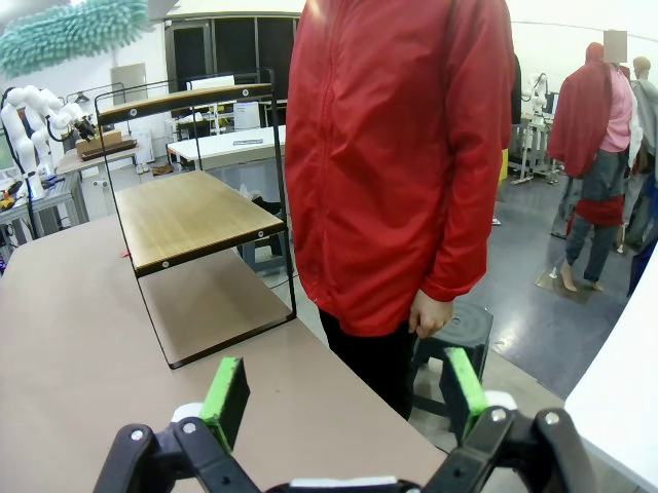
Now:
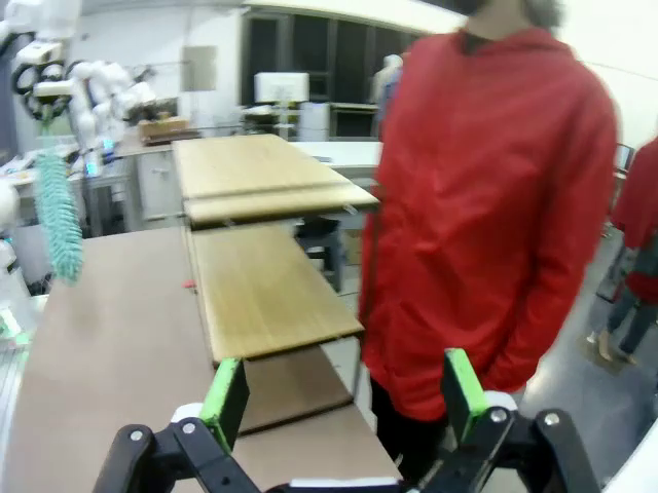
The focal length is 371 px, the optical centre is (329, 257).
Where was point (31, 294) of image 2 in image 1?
out of view
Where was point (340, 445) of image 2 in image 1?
[285, 356]
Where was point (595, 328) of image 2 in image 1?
[556, 263]
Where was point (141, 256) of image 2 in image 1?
[83, 241]
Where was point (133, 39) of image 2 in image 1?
[61, 68]
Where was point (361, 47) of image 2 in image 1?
[285, 42]
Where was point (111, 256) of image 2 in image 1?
[56, 247]
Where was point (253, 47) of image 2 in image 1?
[179, 58]
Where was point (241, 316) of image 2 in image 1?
[164, 234]
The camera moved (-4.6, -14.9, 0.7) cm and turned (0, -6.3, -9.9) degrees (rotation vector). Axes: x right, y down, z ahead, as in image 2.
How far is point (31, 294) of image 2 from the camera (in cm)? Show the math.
In image 1: out of view, so can't triangulate
Estimated depth: about 197.5 cm
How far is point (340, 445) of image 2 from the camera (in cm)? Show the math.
In image 1: (285, 356)
Lens distortion: too large to triangulate
Estimated depth: about 50.2 cm
